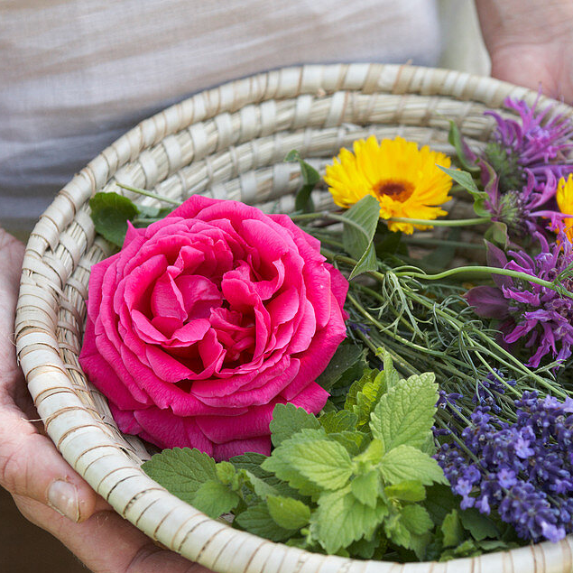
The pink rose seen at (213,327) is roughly 10 cm across.
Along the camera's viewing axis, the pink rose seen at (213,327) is 45 cm out.
